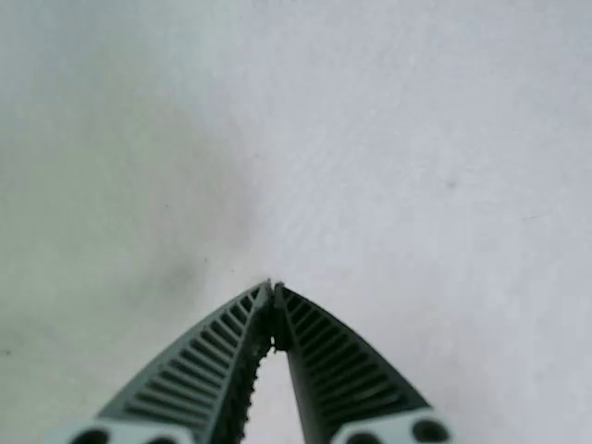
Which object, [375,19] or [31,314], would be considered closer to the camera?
[31,314]

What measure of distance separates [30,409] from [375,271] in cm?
11.9

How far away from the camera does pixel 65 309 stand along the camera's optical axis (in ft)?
0.43

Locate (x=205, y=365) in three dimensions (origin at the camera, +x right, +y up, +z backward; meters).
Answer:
(-0.020, -0.032, -0.093)

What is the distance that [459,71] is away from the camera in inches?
6.59

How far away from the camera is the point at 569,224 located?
6.87 inches

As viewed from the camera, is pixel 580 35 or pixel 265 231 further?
pixel 580 35

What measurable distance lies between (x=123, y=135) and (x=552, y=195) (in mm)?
167

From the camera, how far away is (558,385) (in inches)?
6.63

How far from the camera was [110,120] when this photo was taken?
0.447ft

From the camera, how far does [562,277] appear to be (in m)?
0.17

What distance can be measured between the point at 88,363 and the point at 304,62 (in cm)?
12.5

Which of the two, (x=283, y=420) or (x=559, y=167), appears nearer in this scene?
(x=283, y=420)

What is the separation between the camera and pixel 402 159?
15.9 centimetres

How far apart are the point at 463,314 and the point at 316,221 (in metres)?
0.07

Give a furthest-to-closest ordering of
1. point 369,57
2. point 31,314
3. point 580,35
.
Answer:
point 580,35 > point 369,57 > point 31,314

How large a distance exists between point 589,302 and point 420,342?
7.9 cm

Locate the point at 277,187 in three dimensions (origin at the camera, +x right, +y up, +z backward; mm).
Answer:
(-7, 12, -147)

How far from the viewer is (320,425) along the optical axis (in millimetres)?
80

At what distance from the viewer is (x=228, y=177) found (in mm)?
144

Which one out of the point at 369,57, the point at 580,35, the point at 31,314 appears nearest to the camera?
the point at 31,314

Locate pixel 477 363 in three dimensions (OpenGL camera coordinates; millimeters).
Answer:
(70, -54, -161)

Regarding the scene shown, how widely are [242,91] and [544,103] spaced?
0.13m
